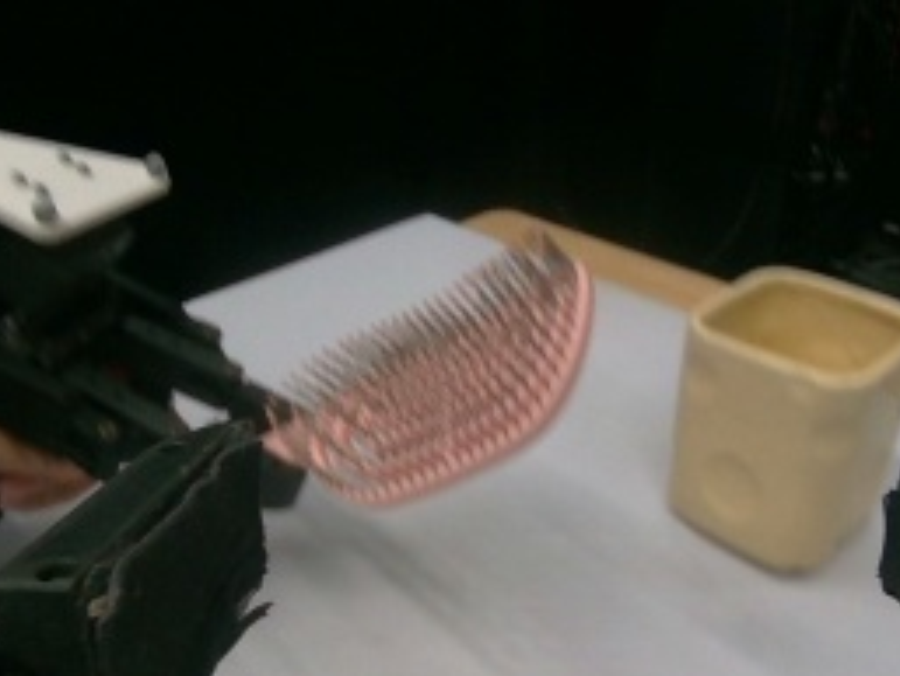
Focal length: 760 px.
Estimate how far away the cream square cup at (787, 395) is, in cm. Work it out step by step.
Actual span: about 13.2 cm
Edge pixels: (739, 551), (825, 277)
Span in pixels = sqrt((825 - 739)^2 + (551 - 277)^2) = 287 px
Distance = focal length * actual span / span in pixels = 760 * 13.2 / 287 = 35.0 cm
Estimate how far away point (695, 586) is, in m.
0.35
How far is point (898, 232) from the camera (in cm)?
208.4
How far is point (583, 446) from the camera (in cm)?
43.3
